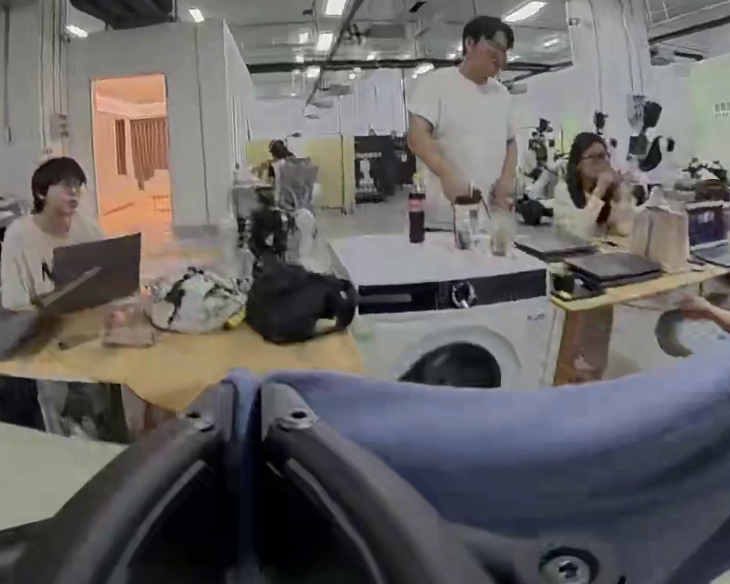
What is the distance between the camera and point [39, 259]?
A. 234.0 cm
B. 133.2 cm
B
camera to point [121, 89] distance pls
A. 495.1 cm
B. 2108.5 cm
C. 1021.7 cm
A
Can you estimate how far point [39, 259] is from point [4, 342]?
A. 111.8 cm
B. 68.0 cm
B
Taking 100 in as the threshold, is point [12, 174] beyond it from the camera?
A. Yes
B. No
A
